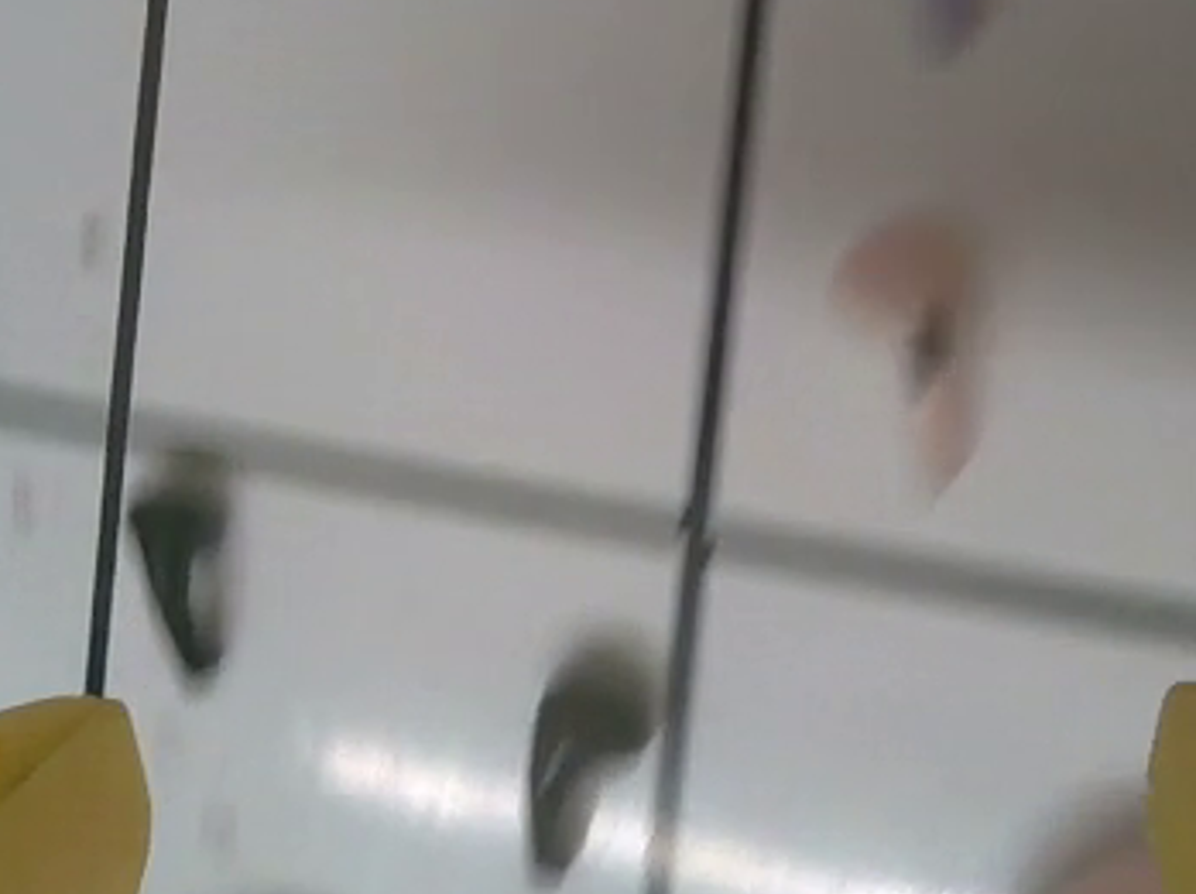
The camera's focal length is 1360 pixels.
Facing the camera, which way do I nudge the pinkish earbuds at (x=920, y=330) so it gets nearer the black earbuds at (x=176, y=560), my left or right? Answer: right
To slide the pinkish earbuds at (x=920, y=330) toward the black earbuds at (x=176, y=560), which way should I push it, right or left, from the camera's view? Answer: left
With y measured downward from the top of the image, whose center has the higher y number, the pinkish earbuds at (x=920, y=330) or the black earbuds at (x=176, y=560)? Answer: the black earbuds
In OpenGL-style texture coordinates with v = 0 at the bottom of the image, which has the smaller v, the pinkish earbuds at (x=920, y=330) or the black earbuds at (x=176, y=560)? Answer: the black earbuds
